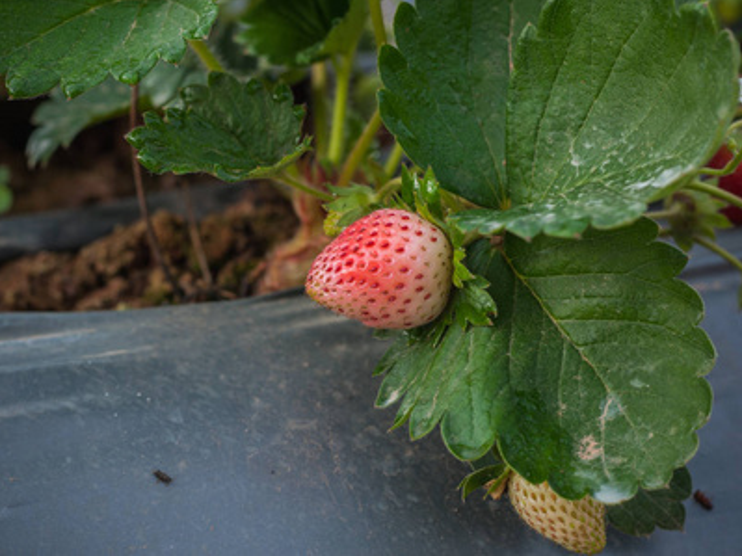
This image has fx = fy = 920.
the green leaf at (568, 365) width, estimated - 8.0 cm
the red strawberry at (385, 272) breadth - 2.9 cm
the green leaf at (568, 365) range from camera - 22.1 cm
